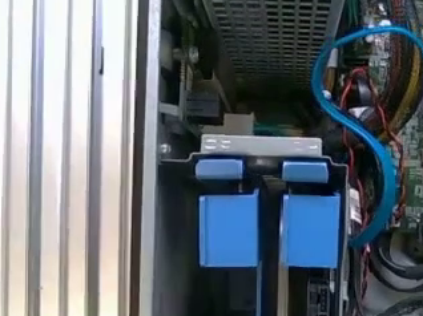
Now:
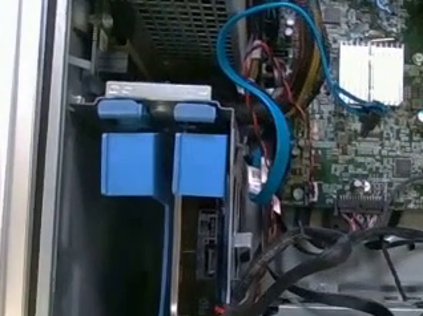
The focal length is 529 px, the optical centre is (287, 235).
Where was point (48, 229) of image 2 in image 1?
[146, 312]
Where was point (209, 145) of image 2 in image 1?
[320, 208]
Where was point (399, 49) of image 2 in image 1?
out of view
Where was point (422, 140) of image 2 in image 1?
out of view
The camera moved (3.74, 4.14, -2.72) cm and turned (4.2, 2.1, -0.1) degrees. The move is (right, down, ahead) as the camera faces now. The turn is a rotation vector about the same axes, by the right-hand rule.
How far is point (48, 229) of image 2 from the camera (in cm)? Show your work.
Same point in image 1: (146, 312)
Lens distortion: small
With the camera's turn undone = (146, 312) rotated by (-4.2, -2.1, 0.1) degrees = (123, 353)
Disparity in y = 353 - 229 = 124 px
Pixels from centre = 353 - 235 = 118 px
Depth = (focal length * move down - pixels from centre * move ahead) / disparity = (529 * 4.14 - 118 * (-2.72)) / 124 = (2190.06 - (-320.96)) / 124 = 2511.02 / 124 = 20.3 cm
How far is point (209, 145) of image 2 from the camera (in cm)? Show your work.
Same point in image 1: (320, 208)
Lens distortion: small
With the camera's turn undone = (320, 208) rotated by (-4.2, -2.1, 0.1) degrees = (301, 247)
Disparity in y = 247 - 145 = 102 px
Pixels from centre = 247 - 235 = 12 px
Depth = (focal length * move down - pixels from centre * move ahead) / disparity = (529 * 4.14 - 12 * (-2.72)) / 102 = (2190.06 - (-32.64)) / 102 = 2222.7 / 102 = 21.8 cm
